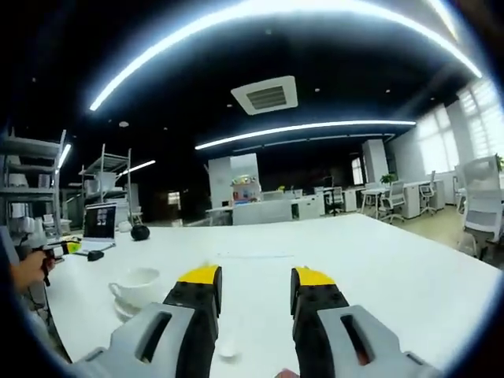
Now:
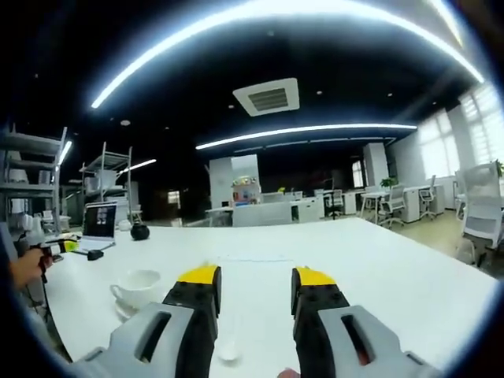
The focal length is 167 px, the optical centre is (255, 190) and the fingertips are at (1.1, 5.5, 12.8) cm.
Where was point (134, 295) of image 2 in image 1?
[132, 292]
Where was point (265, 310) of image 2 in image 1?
[265, 307]
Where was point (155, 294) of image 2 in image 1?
[154, 293]
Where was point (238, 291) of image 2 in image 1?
[238, 289]
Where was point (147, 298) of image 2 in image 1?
[146, 296]
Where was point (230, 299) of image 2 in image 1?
[230, 298]
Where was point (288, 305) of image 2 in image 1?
[287, 304]
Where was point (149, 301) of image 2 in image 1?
[150, 301]
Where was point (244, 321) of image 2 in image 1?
[244, 319]
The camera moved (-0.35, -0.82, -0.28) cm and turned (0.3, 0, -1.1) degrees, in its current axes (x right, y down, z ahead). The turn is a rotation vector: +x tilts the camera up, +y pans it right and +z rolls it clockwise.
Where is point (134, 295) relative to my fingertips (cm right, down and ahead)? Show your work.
Same point in image 1: (132, 292)
Lens distortion: too large to triangulate
Depth by eye ≈ 18.0 cm
Right of the camera ≈ -20.5 cm
Down from the camera ≈ 17.8 cm
From the fingertips = (right, down, depth) - fingertips = (-20.5, 17.8, 18.0) - (1.1, 5.5, 12.8) = (-21.6, 12.3, 5.2) cm
If I closed now, would that point be between the fingertips? no
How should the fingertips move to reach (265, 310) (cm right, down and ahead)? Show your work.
Same point in image 1: (265, 307)
Lens distortion: too large to triangulate
Depth by eye ≈ 24.5 cm
Right of the camera ≈ 1.8 cm
Down from the camera ≈ 22.0 cm
From the fingertips = (right, down, depth) - fingertips = (1.8, 22.0, 24.5) - (1.1, 5.5, 12.8) = (0.7, 16.5, 11.7) cm
If I closed now, would that point be between the fingertips? no
